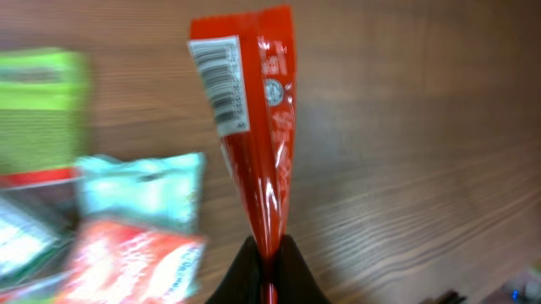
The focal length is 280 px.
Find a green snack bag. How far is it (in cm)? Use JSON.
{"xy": [44, 84], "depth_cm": 17.2}
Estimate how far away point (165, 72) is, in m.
0.215
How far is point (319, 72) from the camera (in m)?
0.284
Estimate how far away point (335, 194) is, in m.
0.313
